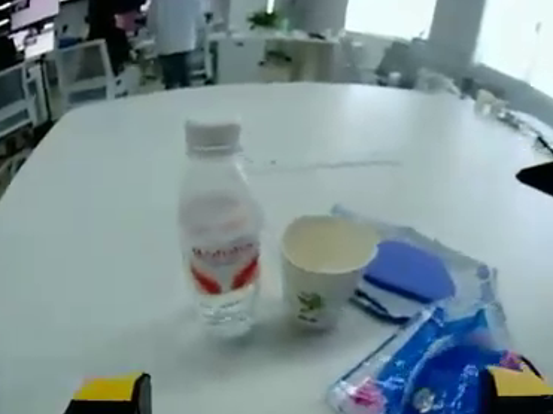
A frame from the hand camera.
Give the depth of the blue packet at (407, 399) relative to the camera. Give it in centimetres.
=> 19.2cm
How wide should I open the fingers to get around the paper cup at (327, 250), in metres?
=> 0.062m
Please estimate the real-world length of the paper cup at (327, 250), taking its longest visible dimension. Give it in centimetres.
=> 8.9cm
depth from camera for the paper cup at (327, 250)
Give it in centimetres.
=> 24.1cm
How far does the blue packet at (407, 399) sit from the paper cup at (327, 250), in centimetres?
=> 12.6cm
